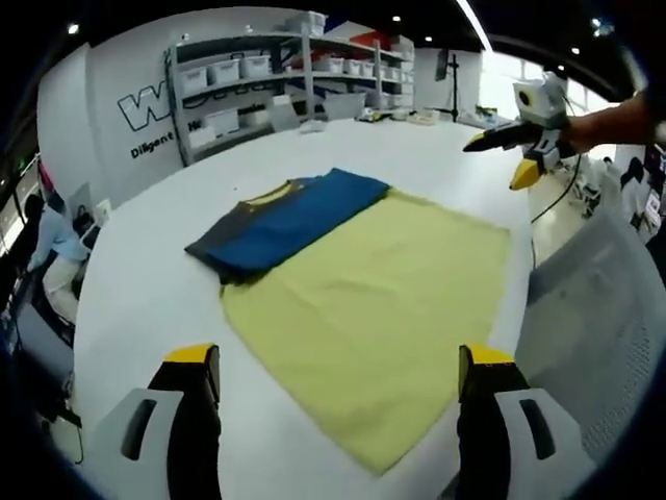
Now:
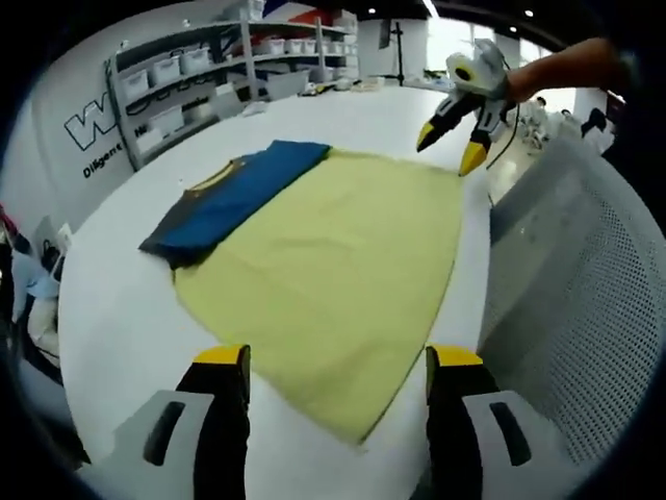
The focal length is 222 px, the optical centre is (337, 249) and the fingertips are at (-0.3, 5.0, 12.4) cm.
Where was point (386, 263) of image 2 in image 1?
[431, 319]
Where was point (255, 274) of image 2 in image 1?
[307, 309]
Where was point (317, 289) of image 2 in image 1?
[364, 334]
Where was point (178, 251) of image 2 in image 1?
[230, 268]
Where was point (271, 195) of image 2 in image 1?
[328, 228]
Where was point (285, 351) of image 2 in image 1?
[324, 386]
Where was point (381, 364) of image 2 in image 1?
[410, 415]
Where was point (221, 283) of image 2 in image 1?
[271, 311]
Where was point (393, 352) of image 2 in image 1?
[421, 406]
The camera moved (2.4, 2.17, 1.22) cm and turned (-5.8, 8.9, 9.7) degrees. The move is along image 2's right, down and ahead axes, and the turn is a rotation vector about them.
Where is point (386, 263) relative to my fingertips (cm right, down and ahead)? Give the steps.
In image 1: (431, 319)
Lens distortion: too large to triangulate
Depth ≈ 20.1 cm
Right of the camera = (x − centre x) × depth ÷ focal length = (386 − 337) × 20.1 ÷ 222 = 4.4 cm
Down from the camera = (y − centre y) × depth ÷ focal length = (263 − 249) × 20.1 ÷ 222 = 1.3 cm
From the fingertips = (right, down, depth) − fingertips = (4.4, 1.3, 20.1) − (-0.3, 5.0, 12.4) = (4.7, -3.7, 7.7) cm
Is that point where the fingertips would close? no
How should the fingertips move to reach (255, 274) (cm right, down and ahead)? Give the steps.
In image 1: (307, 309)
Lens distortion: too large to triangulate
Depth ≈ 20.3 cm
Right of the camera ≈ -7.9 cm
Down from the camera ≈ 2.4 cm
From the fingertips = (right, down, depth) − fingertips = (-7.9, 2.4, 20.3) − (-0.3, 5.0, 12.4) = (-7.6, -2.6, 7.9) cm
Is that point where the fingertips would close? no
